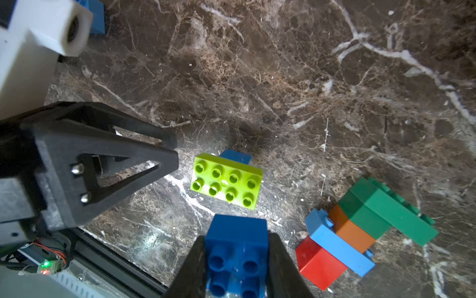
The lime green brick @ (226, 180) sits 15 centimetres from the camera.
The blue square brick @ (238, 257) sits 8 centimetres from the camera.
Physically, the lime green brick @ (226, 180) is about 6 centimetres in length.
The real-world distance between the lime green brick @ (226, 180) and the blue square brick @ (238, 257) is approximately 7 centimetres.
